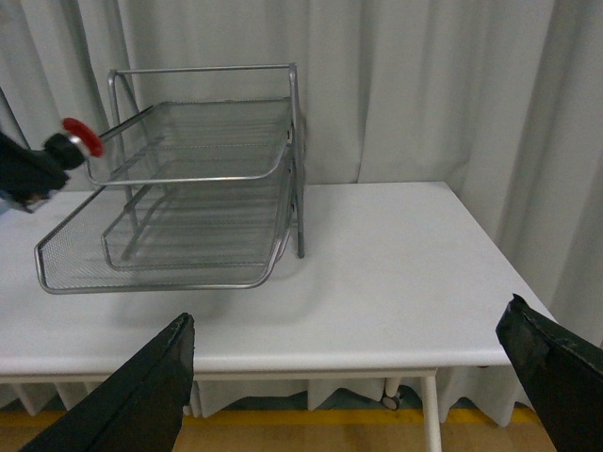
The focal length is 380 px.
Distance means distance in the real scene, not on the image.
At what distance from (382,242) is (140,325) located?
0.377 m

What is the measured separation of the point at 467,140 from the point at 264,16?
446 millimetres

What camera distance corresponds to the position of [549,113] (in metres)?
0.654

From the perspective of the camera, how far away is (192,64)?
0.651 metres

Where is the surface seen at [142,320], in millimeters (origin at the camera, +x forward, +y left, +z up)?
(471, 201, -114)

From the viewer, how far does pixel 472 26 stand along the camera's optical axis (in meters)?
0.605

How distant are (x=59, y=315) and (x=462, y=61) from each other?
0.740 m

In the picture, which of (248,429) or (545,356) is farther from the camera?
(248,429)

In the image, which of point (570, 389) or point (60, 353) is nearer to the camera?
point (570, 389)

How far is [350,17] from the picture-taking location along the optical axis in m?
0.596

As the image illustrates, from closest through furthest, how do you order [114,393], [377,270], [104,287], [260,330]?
[114,393] < [104,287] < [260,330] < [377,270]

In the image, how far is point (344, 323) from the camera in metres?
0.462

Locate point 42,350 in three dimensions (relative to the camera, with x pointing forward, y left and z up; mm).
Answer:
(434, 302, -141)

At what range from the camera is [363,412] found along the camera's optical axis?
108.4 cm

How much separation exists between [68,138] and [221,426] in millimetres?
989

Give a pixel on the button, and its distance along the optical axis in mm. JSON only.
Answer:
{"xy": [84, 137], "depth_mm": 308}

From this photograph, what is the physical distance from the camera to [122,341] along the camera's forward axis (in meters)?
0.443

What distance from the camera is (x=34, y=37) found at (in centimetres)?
61.4
